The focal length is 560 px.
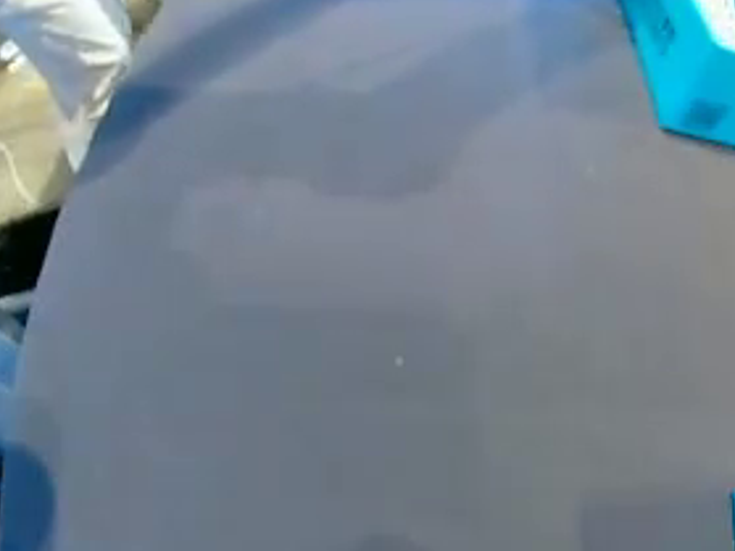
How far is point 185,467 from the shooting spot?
1.311ft

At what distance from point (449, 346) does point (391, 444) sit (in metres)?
0.09

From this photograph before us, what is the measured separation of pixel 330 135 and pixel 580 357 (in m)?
0.32

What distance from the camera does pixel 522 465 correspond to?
38.6 cm

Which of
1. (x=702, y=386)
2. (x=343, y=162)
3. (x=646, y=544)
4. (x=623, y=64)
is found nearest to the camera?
(x=646, y=544)

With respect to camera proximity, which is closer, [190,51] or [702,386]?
[702,386]

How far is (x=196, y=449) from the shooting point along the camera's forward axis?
0.41m

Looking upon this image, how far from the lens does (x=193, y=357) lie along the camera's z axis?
1.459 feet

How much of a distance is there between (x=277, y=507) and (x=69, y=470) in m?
0.19

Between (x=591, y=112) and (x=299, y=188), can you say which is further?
(x=591, y=112)

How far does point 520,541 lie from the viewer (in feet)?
1.18

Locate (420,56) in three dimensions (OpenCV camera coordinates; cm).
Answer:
(4.9, -25.9, 61.6)

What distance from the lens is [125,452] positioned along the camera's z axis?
0.41 meters

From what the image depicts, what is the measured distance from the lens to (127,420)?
421 millimetres

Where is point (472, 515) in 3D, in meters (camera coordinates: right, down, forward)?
(0.074, 0.173, 0.371)

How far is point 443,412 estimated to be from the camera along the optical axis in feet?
1.35

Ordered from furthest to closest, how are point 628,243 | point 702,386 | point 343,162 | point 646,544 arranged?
point 343,162, point 628,243, point 702,386, point 646,544

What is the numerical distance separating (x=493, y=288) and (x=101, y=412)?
0.35m

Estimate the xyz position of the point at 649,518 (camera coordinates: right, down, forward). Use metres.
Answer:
(0.217, 0.182, 0.359)

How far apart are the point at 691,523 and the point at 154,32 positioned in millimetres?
846

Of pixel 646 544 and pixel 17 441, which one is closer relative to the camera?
pixel 646 544

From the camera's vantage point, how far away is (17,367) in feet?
1.49

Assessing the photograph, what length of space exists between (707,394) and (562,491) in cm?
16.4
